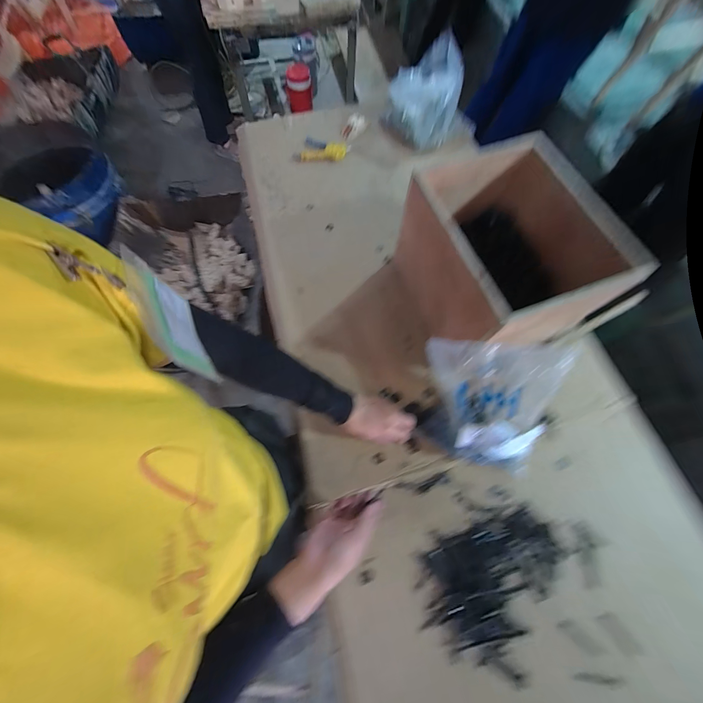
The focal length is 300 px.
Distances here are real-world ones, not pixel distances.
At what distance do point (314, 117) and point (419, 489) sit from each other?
3.429 ft

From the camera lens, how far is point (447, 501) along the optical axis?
0.554 meters

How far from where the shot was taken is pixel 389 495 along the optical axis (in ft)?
1.805

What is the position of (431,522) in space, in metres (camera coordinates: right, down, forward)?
(0.144, 0.307, 0.539)

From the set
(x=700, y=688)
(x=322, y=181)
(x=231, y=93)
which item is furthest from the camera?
(x=231, y=93)

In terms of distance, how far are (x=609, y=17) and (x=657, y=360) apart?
4.191 ft

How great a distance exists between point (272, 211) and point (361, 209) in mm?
239

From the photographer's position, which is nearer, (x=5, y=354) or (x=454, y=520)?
(x=5, y=354)

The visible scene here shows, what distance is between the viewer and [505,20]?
134.1 cm

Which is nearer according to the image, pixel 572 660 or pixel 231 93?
pixel 572 660

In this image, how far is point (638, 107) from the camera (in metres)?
1.138

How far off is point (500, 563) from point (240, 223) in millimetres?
1801

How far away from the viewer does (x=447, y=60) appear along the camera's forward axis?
81.2cm

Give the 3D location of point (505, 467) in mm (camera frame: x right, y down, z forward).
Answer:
(296, 222, 575)

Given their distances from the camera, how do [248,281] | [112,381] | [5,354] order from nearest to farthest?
[5,354] < [112,381] < [248,281]

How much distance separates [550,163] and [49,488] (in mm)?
758

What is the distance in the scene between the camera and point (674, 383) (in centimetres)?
130.0

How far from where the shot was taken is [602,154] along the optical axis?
3.594 ft

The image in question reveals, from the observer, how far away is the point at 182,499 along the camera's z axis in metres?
0.211

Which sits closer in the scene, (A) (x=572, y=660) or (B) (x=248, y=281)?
(A) (x=572, y=660)

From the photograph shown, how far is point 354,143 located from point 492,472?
0.931m

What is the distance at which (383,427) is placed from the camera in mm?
515

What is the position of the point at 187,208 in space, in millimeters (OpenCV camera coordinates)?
(-889, -772, 1619)
